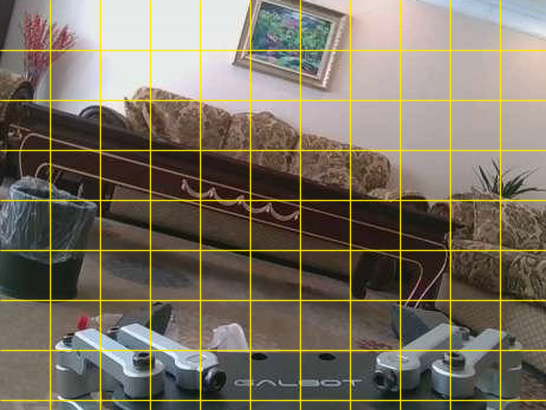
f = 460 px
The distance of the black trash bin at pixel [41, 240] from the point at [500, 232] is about 2.2m.
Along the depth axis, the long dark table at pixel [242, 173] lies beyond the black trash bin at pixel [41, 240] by 0.6m.
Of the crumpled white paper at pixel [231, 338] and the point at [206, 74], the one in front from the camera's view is the crumpled white paper at pixel [231, 338].
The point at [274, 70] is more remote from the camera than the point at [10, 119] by 1.5m.
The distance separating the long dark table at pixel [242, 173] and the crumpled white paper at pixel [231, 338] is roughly 0.7m.
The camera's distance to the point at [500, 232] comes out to 2.5m.
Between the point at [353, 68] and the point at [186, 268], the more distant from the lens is the point at [353, 68].
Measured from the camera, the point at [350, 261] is 2.9m away.
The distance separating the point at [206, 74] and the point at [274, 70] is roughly 0.6m.
